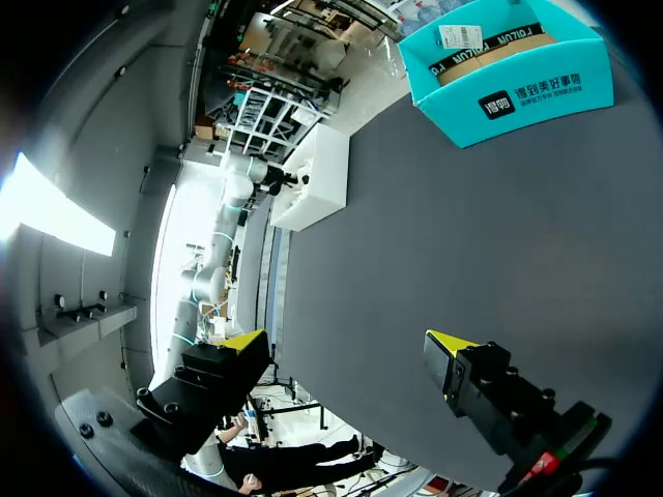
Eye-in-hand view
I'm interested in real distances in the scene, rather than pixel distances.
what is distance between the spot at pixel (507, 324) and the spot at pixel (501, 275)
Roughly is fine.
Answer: 0.08 metres.
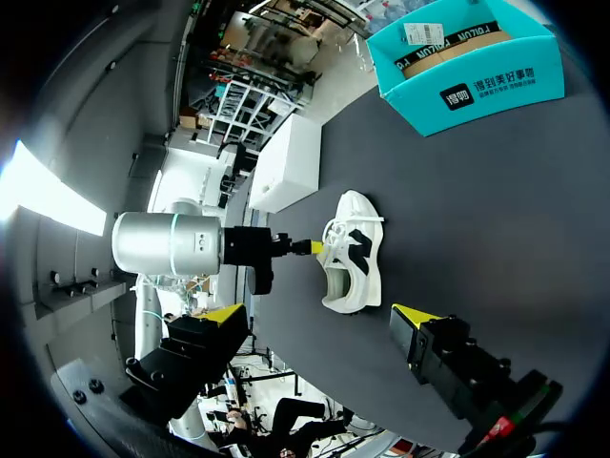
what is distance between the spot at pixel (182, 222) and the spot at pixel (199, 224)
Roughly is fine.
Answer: 0.03 metres.
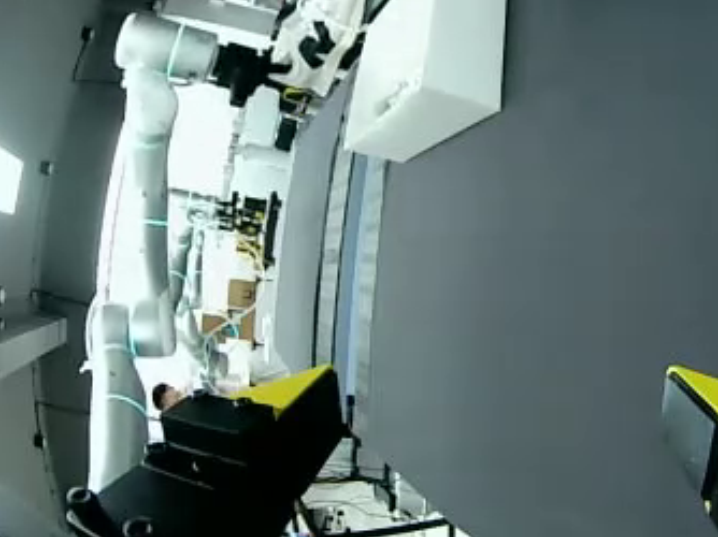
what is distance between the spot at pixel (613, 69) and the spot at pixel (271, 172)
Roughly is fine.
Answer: 4.00 metres.
